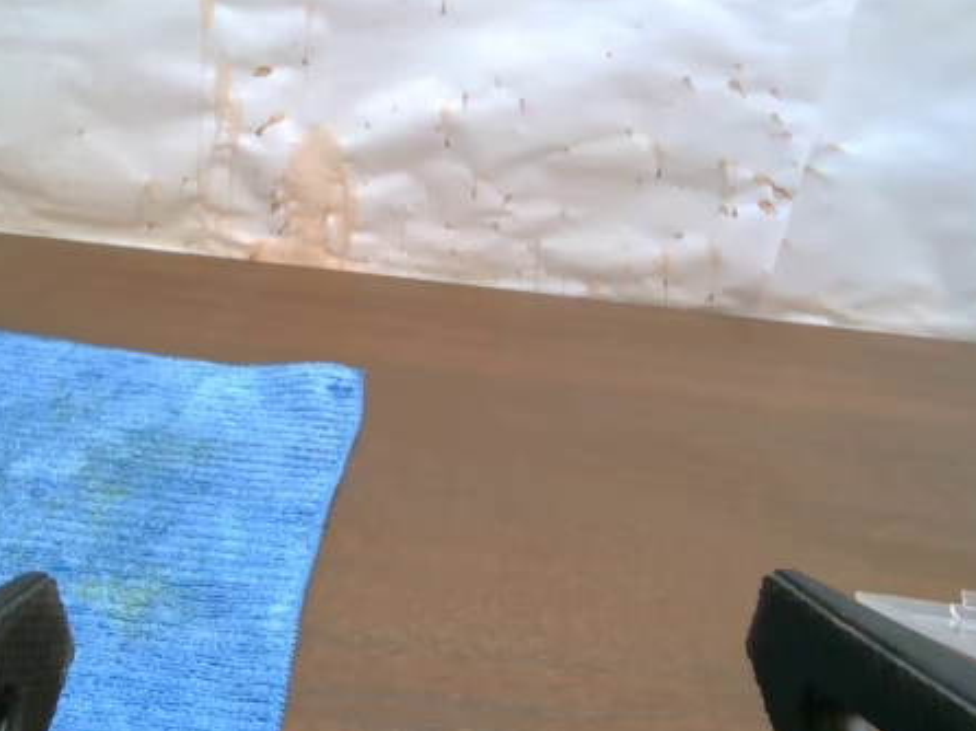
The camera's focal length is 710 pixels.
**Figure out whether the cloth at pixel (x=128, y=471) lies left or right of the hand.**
left

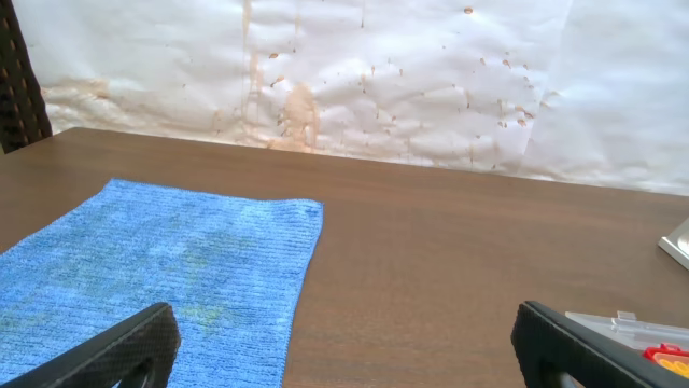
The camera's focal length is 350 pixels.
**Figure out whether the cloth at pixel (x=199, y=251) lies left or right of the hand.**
left

